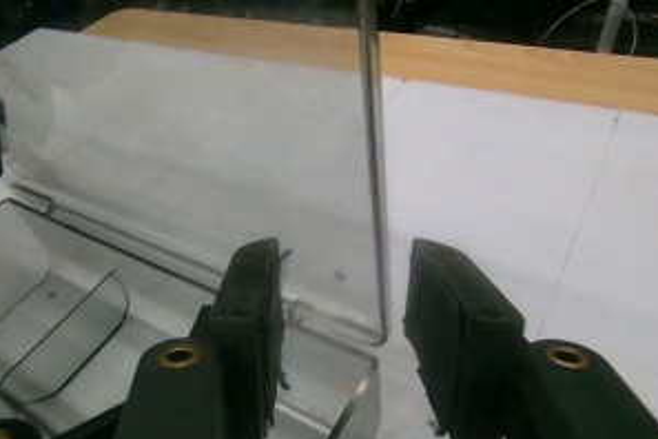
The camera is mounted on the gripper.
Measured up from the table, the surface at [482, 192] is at 0.000 m.
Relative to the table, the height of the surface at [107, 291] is 0.021 m.
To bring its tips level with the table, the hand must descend 0.070 m.
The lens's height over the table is 0.159 m.
